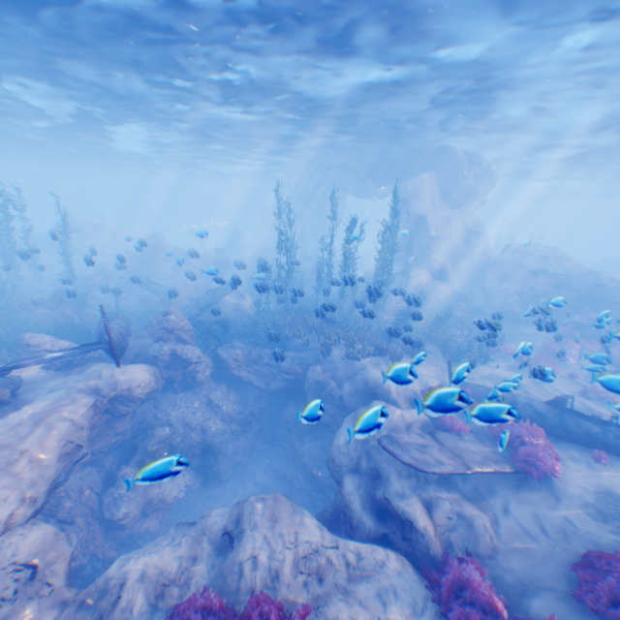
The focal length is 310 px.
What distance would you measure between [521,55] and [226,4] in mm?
10814

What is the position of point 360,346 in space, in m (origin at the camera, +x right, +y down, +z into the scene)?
(2.39, 1.70, 14.54)

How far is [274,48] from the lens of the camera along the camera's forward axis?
1221 centimetres

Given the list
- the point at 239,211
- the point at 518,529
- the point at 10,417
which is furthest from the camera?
the point at 239,211

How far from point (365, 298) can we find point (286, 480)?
1068 cm

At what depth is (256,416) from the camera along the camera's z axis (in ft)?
48.2

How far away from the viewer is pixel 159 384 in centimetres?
1175

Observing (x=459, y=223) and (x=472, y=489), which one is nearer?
(x=472, y=489)

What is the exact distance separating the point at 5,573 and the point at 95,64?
18882 mm

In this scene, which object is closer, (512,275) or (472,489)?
(472,489)

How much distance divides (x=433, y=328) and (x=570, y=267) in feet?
39.5

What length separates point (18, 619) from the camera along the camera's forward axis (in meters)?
5.21

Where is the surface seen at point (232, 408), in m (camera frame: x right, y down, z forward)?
(-3.52, 4.50, 14.18)

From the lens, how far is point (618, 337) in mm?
7305

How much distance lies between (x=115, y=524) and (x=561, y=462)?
43.4 feet

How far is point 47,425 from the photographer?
8125 mm

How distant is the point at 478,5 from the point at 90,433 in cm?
1712

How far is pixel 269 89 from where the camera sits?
16.0 m

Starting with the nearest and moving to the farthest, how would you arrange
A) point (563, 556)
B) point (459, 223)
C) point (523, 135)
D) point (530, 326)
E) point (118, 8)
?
point (563, 556)
point (118, 8)
point (530, 326)
point (523, 135)
point (459, 223)

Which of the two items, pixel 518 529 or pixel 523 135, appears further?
pixel 523 135

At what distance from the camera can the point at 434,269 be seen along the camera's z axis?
934 inches

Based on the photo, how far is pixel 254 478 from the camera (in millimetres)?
14742

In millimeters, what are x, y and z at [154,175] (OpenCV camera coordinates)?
(-26536, -22898, 52906)
